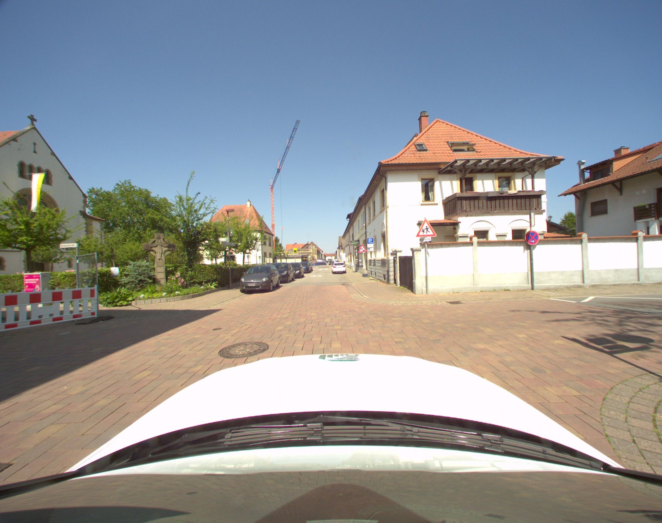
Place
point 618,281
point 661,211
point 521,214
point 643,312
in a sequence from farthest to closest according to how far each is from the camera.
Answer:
point 661,211 > point 521,214 > point 618,281 > point 643,312

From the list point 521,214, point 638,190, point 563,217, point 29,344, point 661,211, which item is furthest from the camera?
point 563,217

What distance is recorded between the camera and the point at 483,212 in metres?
12.7

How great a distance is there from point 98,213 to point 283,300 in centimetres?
5989

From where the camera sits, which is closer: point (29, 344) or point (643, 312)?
point (29, 344)

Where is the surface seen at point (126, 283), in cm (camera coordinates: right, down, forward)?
(-970, 106, 1147)

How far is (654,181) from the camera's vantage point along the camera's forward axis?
17.6 meters

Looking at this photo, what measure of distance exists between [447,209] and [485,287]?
5448mm

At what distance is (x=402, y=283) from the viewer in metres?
12.5

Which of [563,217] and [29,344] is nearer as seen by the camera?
[29,344]

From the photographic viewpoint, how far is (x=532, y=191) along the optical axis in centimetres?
1269

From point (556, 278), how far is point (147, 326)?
14.5 m

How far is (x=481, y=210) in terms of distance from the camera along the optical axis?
503 inches

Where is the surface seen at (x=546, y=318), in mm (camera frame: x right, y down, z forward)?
(4798, 1318, 5632)

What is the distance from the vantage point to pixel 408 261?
11.4 m

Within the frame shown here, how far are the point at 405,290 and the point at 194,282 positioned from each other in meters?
11.0

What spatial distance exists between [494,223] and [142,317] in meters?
15.6

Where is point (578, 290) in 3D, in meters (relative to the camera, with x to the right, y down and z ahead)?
(9.28, 1.17, 9.46)

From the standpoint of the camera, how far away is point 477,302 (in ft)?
28.0

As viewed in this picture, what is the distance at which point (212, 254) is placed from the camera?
3295 cm

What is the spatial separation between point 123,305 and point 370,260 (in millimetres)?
16110

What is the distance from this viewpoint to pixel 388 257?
14465 mm

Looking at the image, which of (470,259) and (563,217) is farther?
(563,217)
